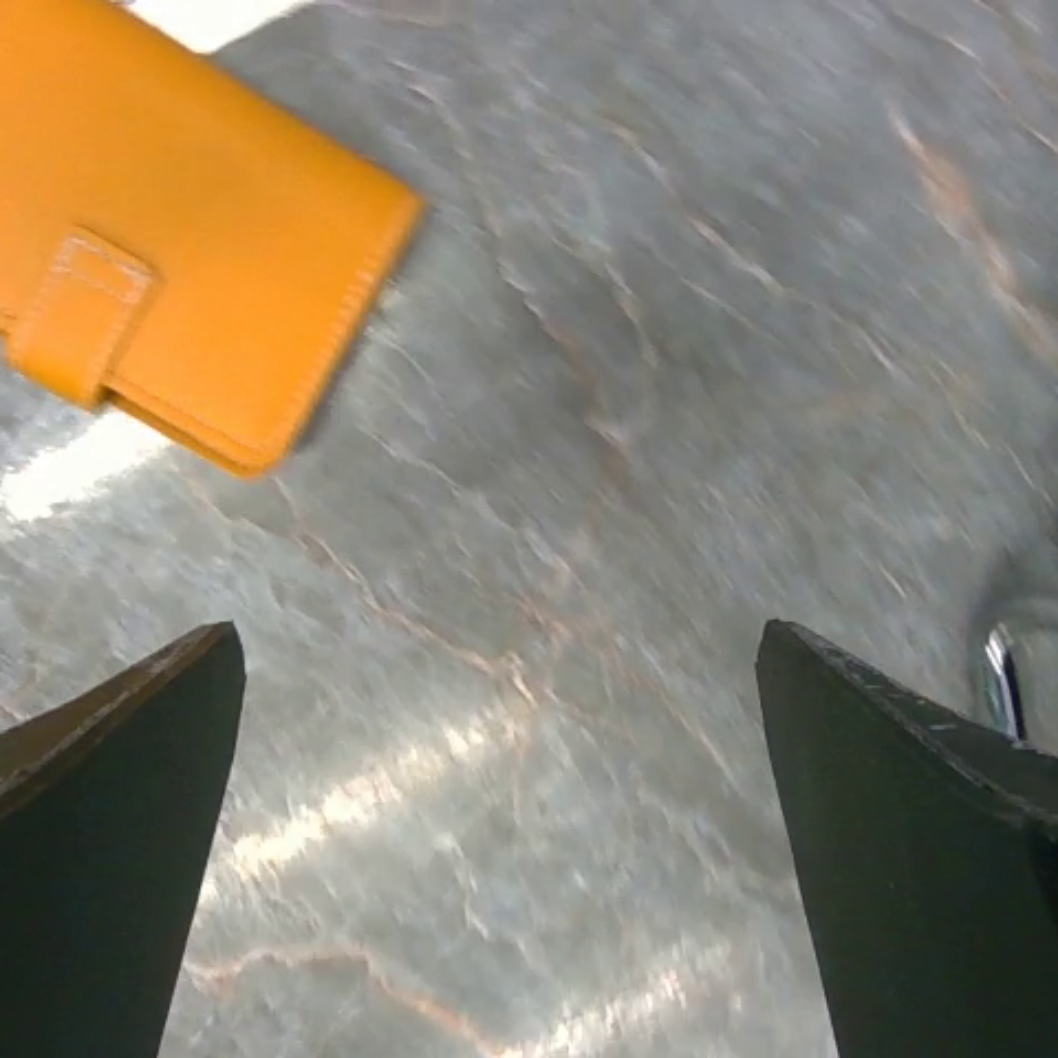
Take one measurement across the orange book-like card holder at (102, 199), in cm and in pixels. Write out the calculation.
True span ≈ 7.8 cm
Opposite edges: (36, 380), (210, 65)
Span in the image = √((210 − 36)² + (380 − 65)²) = 360 px
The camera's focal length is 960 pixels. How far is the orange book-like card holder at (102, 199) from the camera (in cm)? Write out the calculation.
Distance from the camera = focal length × true span / span in the image = 960 × 7.8 / 360 = 20.8 cm
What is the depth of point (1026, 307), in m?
0.243
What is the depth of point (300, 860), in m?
0.259
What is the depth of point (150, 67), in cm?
20.3
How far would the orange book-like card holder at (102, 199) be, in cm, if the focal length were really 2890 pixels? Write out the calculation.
Distance from the camera = focal length × true span / span in the image = 2890 × 7.8 / 360 = 62.6 cm
